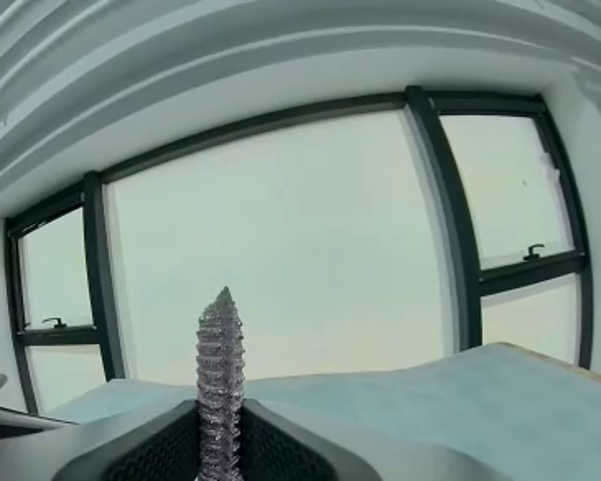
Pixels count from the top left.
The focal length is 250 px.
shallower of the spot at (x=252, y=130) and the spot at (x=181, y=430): The spot at (x=181, y=430)
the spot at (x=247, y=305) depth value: 105.1cm
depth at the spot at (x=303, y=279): 107.3cm
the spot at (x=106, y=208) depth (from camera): 109.4cm
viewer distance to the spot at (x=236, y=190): 113.5cm
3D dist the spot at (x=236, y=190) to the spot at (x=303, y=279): 50.7cm
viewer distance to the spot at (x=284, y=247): 109.3cm
